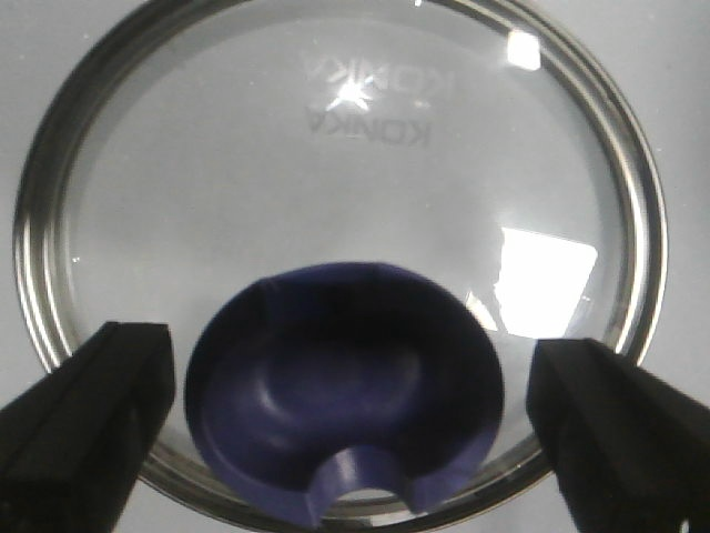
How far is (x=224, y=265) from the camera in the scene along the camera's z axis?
0.508 feet

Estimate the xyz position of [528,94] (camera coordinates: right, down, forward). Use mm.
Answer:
(45, -38, 141)

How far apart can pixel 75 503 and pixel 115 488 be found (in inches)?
0.51

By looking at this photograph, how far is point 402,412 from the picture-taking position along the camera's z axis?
0.110 meters

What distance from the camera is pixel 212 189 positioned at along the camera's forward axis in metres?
0.148

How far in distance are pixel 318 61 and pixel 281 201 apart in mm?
38

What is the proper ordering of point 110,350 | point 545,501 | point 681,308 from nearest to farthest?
point 110,350
point 681,308
point 545,501

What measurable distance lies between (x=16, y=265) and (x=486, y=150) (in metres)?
0.131

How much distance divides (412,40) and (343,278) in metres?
0.071

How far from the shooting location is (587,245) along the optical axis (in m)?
0.155

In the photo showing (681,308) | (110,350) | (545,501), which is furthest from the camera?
(545,501)

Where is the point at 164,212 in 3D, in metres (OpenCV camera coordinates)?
(-0.052, -0.008, 0.150)

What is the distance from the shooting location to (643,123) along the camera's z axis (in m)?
0.145

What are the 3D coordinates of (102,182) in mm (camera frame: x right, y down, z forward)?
(-68, -16, 147)

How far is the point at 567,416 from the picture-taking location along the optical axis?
3.44 inches

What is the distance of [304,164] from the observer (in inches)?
5.75

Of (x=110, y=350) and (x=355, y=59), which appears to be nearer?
(x=110, y=350)

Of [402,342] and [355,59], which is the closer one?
[402,342]

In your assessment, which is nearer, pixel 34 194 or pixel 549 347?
pixel 549 347

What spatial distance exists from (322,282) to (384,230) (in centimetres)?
5.7

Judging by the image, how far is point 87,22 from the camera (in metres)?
0.134

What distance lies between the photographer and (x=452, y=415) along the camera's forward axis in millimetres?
107

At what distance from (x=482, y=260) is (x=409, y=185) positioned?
30 millimetres
